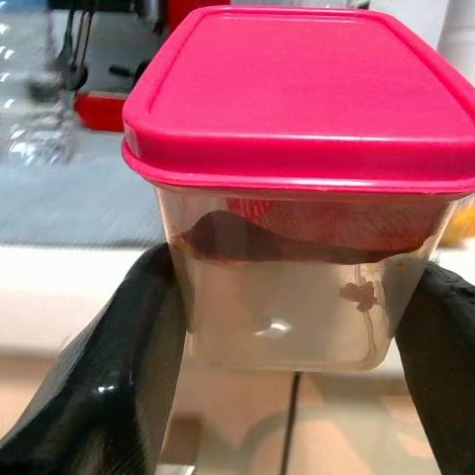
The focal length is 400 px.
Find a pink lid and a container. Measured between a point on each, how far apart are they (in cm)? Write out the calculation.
Pink lid: pixel (302, 99), depth: about 7.1 cm
Container: pixel (309, 155), depth: about 5.9 cm
Gap across the image: about 1.2 cm
Depth gap = 7.1 - 5.9 = 1.2 cm
Distance = sqrt(gap across the image^2 + depth gap^2) = sqrt(1.2^2 + 1.2^2) = 1.7 cm
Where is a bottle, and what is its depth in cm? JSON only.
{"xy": [16, 116], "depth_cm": 25.9}
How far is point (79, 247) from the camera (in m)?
0.158
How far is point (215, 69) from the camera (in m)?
0.084
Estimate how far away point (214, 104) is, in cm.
6.8
